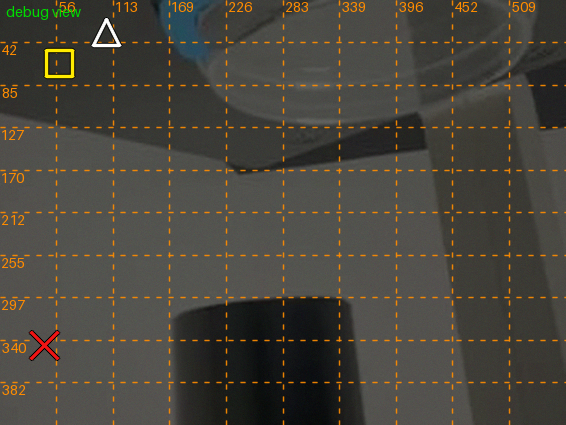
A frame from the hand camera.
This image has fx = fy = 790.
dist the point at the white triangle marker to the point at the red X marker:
23 cm.
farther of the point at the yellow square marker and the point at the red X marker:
The point at the red X marker.
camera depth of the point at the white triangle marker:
19 cm.
